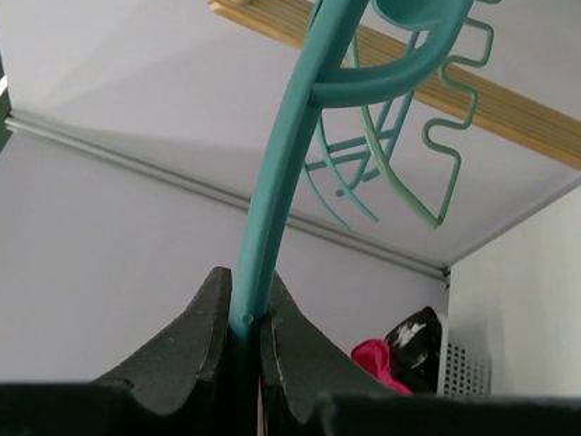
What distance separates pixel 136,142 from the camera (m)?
About 1.031 metres
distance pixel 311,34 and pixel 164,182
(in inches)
About 40.2 inches
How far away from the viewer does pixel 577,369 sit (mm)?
About 719 millimetres
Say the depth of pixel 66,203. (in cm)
About 101.3 centimetres
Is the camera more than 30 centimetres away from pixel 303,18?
Yes
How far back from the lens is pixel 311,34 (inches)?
About 3.9 inches
